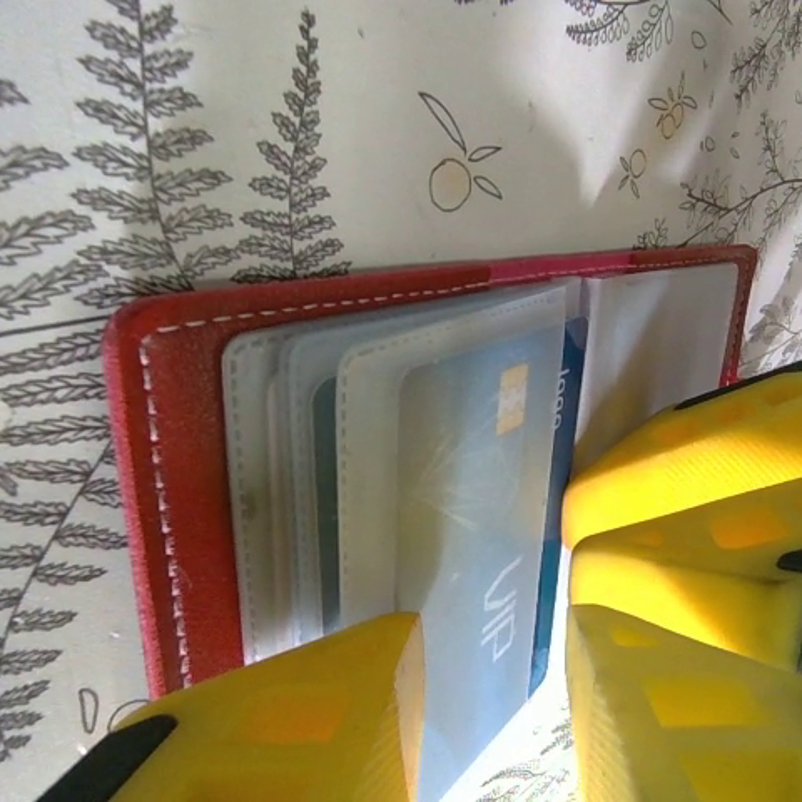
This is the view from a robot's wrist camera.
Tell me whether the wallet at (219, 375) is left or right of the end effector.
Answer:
It's left for the wallet.
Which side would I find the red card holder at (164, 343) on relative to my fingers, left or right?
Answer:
Hmm, left.
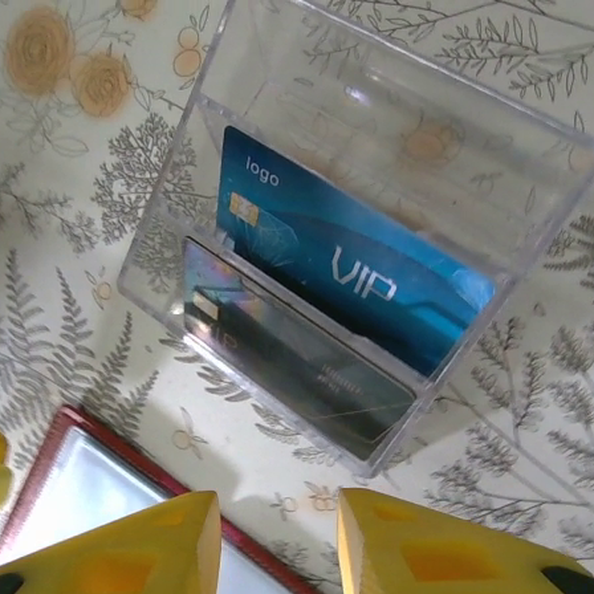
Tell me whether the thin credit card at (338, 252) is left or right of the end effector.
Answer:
It's right for the thin credit card at (338, 252).
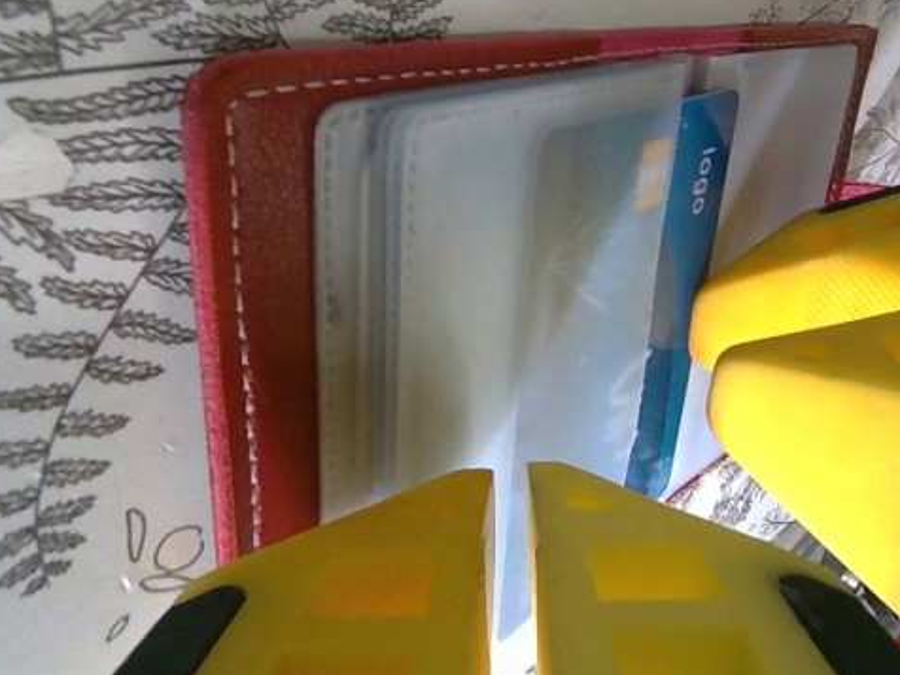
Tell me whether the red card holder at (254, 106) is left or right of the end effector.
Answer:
It's left for the red card holder.
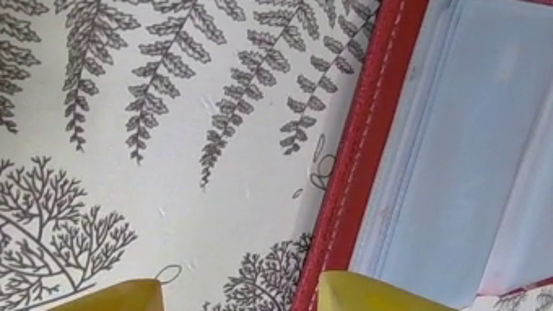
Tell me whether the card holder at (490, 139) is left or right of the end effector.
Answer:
It's right for the card holder at (490, 139).
